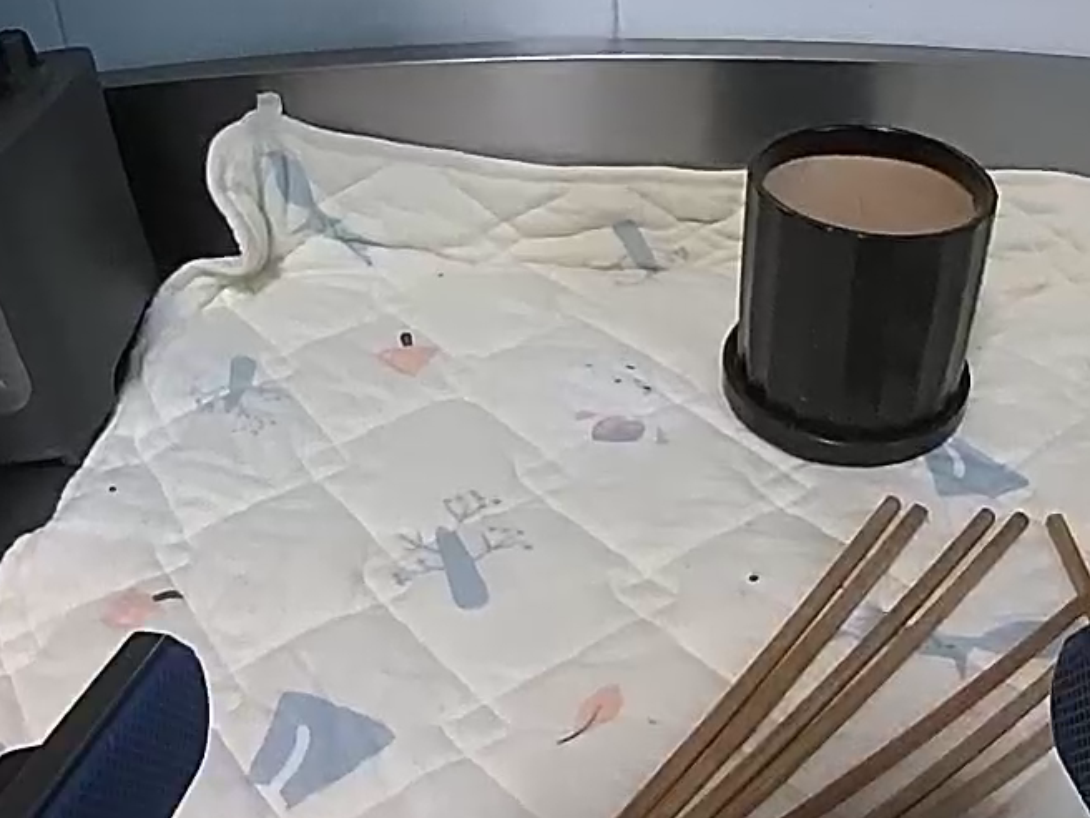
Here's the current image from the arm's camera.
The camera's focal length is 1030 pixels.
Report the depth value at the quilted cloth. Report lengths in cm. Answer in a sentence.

It's 42.9 centimetres away.

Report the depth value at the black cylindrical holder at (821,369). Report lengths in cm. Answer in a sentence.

It's 40.7 centimetres away.

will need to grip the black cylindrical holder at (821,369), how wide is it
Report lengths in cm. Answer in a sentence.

It measures about 9.5 centimetres.

